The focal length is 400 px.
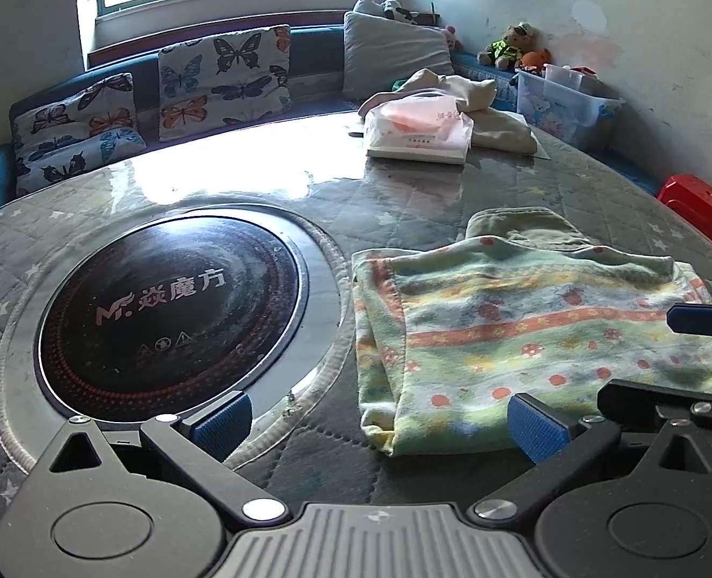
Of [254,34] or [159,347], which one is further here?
[254,34]

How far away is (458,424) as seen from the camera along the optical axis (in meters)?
0.185

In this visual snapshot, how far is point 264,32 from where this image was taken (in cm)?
153.7

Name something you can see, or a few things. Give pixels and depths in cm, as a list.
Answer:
- quilted table [410,207]: 38.7 cm
- small green garment [528,340]: 22.9 cm
- tissue pack [421,129]: 44.3 cm
- round black induction hob [169,314]: 27.9 cm
- red stool [700,207]: 91.9 cm
- plastic box [566,105]: 134.0 cm

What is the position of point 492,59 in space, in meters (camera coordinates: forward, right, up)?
(1.781, 0.708, 1.234)

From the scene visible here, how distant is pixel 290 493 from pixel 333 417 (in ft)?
0.169

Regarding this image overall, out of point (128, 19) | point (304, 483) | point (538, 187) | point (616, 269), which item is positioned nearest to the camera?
point (304, 483)

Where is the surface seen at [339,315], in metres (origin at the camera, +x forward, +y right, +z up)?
(0.275, -0.012, -0.018)

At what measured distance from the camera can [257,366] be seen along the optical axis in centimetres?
24.5

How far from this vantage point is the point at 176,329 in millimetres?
268

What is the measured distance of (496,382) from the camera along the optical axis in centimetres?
20.6

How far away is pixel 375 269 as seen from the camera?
282mm

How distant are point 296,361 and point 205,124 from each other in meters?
1.648

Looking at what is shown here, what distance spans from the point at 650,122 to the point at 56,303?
75.00 inches

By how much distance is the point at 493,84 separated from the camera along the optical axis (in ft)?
1.783

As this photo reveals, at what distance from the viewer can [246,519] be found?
0.189 feet

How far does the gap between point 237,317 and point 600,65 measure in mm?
1891
